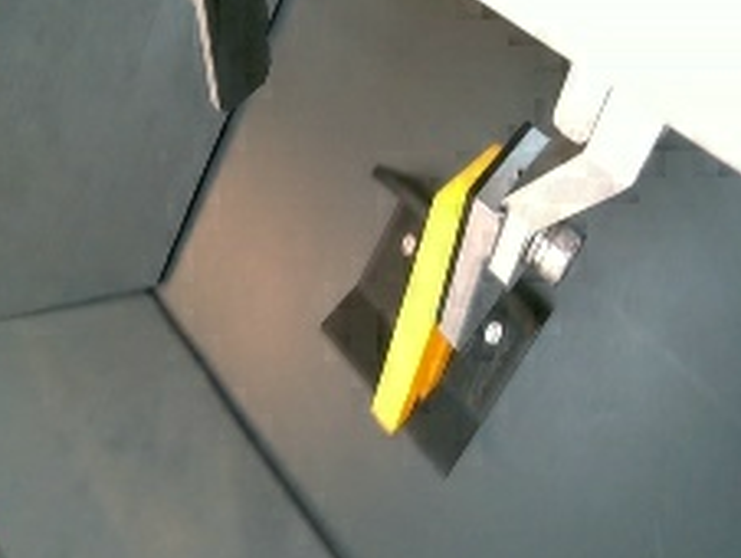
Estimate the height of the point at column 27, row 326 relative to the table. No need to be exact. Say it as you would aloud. seventy-six millimetres
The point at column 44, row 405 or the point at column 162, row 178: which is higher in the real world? the point at column 44, row 405
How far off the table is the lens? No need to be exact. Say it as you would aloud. three hundred seventy-two millimetres
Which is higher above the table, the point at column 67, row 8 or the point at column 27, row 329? the point at column 67, row 8
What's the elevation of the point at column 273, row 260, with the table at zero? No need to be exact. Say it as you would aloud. zero millimetres
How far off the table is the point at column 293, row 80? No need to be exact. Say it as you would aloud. zero millimetres
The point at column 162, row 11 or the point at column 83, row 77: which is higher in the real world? the point at column 83, row 77
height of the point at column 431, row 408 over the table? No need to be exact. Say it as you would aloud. twenty-two millimetres
